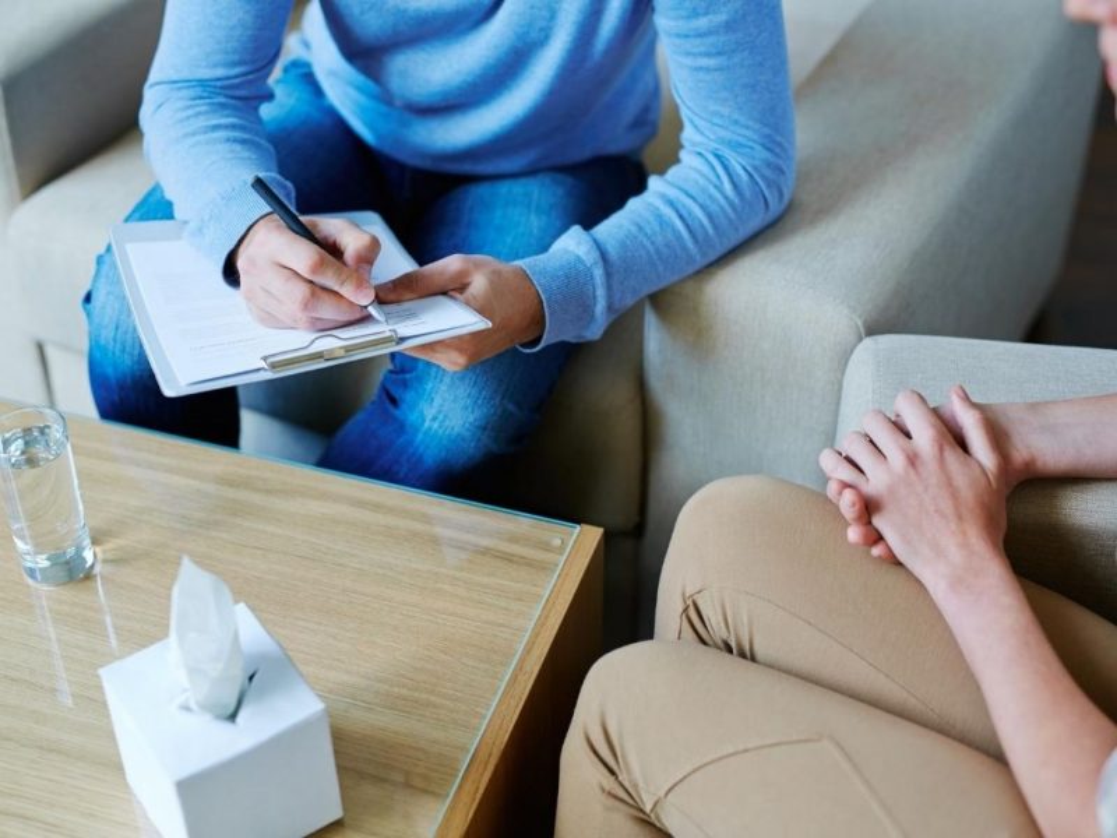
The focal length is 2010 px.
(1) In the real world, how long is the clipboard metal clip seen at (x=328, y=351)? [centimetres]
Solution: 9.2
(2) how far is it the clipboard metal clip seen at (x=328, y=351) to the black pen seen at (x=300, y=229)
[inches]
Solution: 4.6
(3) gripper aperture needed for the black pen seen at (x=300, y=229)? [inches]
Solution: 0.4
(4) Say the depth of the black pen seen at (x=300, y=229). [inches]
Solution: 56.0
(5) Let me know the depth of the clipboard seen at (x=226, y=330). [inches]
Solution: 54.6
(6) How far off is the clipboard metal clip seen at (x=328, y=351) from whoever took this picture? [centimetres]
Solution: 134.9
